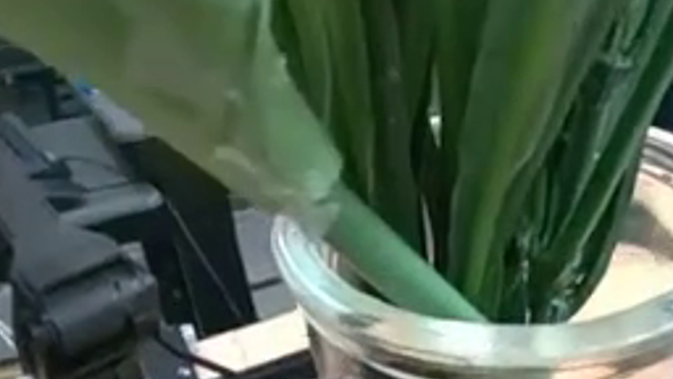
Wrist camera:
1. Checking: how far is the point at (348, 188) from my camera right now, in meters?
Around 0.080m.
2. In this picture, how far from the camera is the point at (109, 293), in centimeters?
Somewhere near 57.8cm.
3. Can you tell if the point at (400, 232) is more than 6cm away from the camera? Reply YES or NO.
YES
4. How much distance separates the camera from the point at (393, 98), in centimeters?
That's 7.7cm.
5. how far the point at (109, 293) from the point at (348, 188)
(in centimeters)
52.4cm
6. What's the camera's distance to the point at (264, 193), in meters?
Depth: 0.071m.
